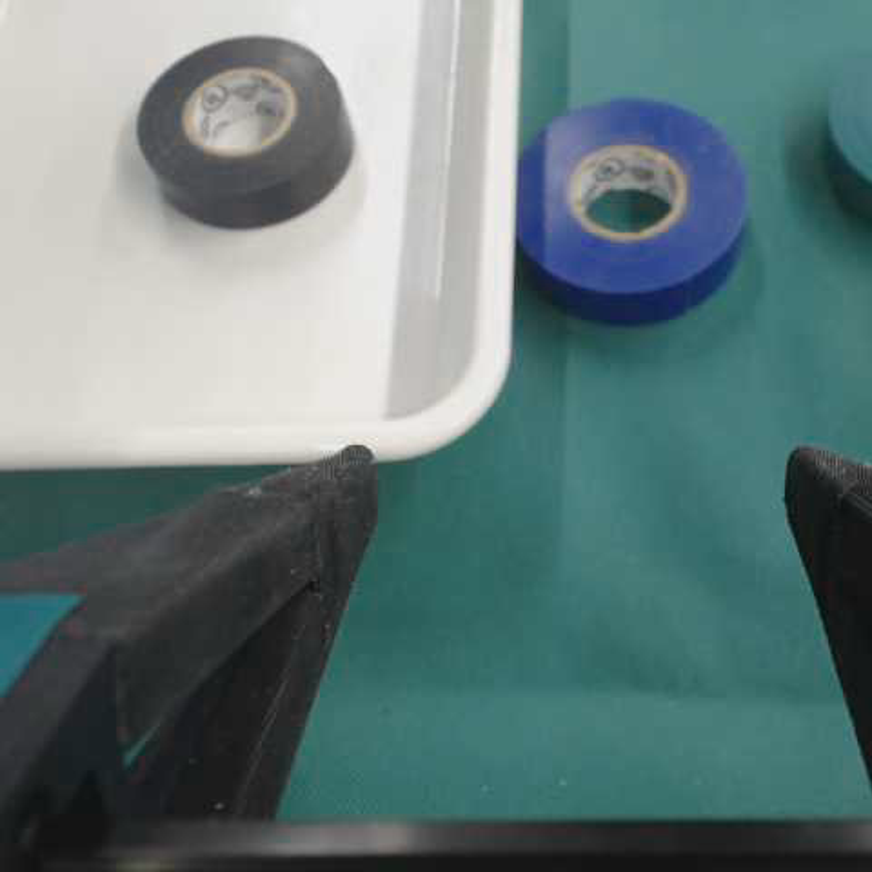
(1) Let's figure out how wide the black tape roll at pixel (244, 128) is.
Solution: 6.3 cm
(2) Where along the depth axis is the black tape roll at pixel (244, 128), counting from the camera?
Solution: 39.5 cm
